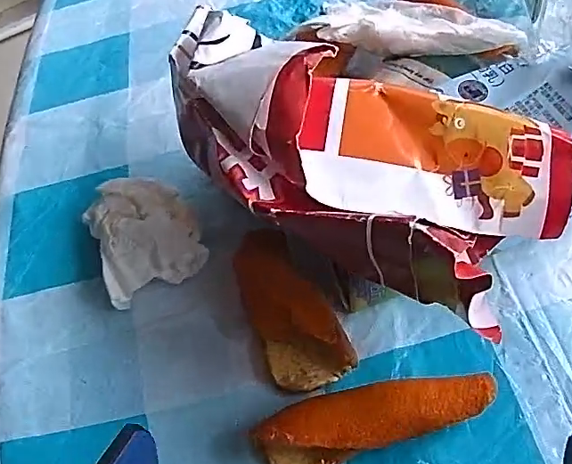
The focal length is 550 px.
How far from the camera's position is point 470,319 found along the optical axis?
4.64 inches

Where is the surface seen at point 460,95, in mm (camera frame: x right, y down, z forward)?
(60, -49, 183)

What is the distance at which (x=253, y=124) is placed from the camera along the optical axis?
0.435 ft

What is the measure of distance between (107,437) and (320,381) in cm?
6.9

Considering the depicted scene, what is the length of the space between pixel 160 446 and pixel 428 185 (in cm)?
10.7

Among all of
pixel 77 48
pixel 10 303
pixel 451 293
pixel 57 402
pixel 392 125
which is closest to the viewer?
pixel 451 293

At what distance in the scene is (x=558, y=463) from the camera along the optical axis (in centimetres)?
13.4

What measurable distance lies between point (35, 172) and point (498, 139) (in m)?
0.20

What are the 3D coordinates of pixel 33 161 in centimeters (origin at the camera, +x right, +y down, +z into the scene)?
(-11.9, -3.4, 23.8)

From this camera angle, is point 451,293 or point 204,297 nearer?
point 451,293

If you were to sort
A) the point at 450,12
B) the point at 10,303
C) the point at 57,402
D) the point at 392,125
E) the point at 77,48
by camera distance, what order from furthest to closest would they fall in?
the point at 77,48 → the point at 450,12 → the point at 10,303 → the point at 57,402 → the point at 392,125

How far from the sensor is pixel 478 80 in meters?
0.18

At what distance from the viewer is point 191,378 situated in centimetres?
16.6

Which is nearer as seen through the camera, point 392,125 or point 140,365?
point 392,125

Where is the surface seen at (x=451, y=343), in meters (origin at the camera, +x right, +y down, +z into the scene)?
(0.051, 0.034, 0.163)

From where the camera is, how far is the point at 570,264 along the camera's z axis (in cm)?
17.5

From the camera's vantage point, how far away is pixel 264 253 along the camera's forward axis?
0.561 feet

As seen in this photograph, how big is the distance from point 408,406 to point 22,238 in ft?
0.54

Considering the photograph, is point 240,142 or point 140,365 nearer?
point 240,142

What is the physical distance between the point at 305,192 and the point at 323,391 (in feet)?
0.21

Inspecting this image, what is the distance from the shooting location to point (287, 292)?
16.3 centimetres

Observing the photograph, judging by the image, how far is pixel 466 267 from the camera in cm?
11.1

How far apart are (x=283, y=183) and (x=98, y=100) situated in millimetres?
166
